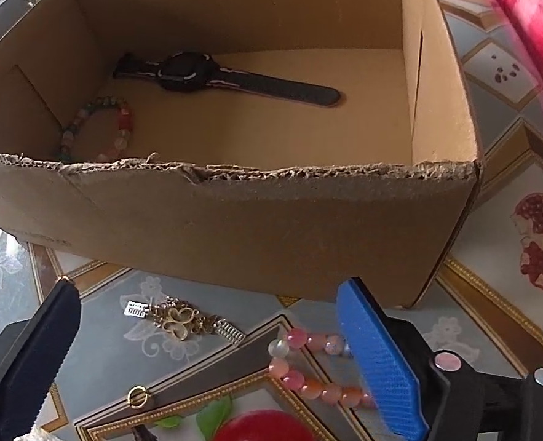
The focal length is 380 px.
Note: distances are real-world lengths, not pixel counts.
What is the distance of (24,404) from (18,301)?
20.0 cm

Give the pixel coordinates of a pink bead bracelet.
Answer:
(312,366)

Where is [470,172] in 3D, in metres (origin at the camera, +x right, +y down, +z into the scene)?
(0.050, -0.011, 0.084)

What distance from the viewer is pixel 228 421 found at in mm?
165

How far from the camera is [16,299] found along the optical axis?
22.0cm

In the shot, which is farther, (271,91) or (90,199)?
(271,91)

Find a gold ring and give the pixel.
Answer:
(137, 395)

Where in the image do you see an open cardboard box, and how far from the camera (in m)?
(262, 226), 0.128 m

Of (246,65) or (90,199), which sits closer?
(90,199)

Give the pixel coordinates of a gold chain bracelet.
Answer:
(178,315)

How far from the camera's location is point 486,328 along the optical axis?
0.163 meters

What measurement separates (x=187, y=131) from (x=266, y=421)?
0.673 feet

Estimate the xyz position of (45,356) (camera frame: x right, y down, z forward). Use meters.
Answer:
(-0.054, 0.035, 0.076)

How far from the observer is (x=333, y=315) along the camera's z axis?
0.609 ft

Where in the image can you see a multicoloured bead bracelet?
(98, 130)

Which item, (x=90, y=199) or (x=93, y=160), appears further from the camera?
(x=93, y=160)

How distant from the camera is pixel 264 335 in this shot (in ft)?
0.612

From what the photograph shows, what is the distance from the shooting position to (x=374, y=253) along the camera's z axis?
0.130 metres

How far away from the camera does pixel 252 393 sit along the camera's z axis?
17.1 cm

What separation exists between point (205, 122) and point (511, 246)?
0.739 ft

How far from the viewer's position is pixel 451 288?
7.01 inches

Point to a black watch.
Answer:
[189, 71]

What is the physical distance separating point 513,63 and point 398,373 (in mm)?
286
